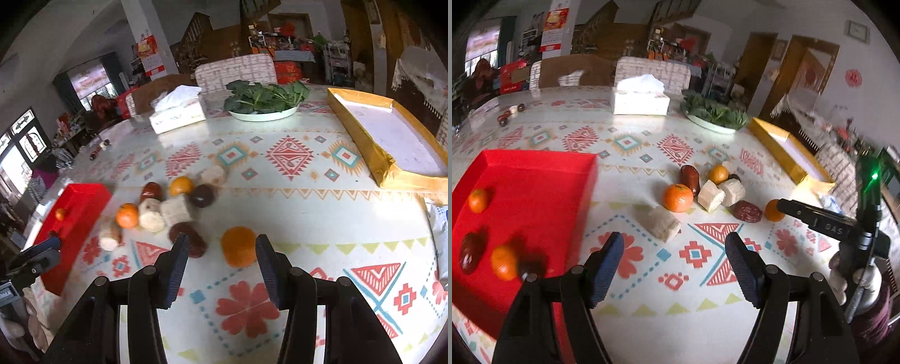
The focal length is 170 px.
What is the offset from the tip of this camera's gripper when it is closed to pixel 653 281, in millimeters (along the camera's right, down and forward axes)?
(-20, 54, 17)

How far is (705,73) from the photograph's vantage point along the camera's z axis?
327.5cm

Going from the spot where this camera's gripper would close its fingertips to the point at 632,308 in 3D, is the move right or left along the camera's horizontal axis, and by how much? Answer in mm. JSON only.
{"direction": "left", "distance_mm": 37}

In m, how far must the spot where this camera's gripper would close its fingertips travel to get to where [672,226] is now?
0.039

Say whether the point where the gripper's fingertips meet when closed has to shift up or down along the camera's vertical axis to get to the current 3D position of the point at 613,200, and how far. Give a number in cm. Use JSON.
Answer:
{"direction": "up", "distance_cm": 2.0}

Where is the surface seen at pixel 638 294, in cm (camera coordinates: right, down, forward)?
(-3.3, 9.7, 13.4)

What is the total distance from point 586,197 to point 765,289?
0.182 meters

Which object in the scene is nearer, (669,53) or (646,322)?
(646,322)

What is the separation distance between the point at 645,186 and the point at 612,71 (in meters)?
0.821

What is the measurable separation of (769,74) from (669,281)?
3.231m

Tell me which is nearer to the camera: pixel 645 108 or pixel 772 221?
pixel 772 221

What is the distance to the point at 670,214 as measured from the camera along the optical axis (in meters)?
0.177

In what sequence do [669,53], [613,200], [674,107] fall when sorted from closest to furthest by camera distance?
1. [613,200]
2. [674,107]
3. [669,53]

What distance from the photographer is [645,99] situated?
36.8cm

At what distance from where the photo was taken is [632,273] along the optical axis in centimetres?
14.8

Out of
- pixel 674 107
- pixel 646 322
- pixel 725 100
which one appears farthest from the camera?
pixel 725 100

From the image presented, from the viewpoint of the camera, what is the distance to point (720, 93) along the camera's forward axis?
338.7 cm

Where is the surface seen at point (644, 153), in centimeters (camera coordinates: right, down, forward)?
(-5.2, -5.9, 28.5)

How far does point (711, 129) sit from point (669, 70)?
600mm

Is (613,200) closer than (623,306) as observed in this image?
No

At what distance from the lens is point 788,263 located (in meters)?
0.192

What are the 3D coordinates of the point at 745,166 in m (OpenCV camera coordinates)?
(0.150, -0.049, 0.347)

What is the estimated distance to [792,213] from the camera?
182mm

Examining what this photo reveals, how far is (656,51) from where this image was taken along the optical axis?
1.921 metres

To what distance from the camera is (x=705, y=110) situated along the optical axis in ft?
1.368

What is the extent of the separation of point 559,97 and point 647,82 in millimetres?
301

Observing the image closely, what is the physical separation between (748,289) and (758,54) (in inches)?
153.67
